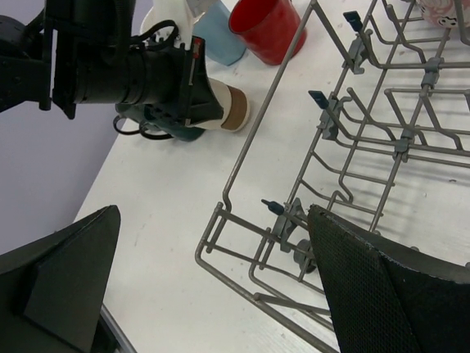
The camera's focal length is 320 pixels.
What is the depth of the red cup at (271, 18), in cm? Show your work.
Physical size ≈ 8.3 cm
Opposite edges: (246, 44), (291, 0)
Apparent size = √((291 - 246)² + (44 - 0)²) = 63 px
Depth = focal length · physical size / apparent size = 320 · 8.3 / 63 = 42.2 cm
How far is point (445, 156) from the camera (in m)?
0.300
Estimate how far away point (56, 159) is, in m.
0.739
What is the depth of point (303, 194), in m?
0.382
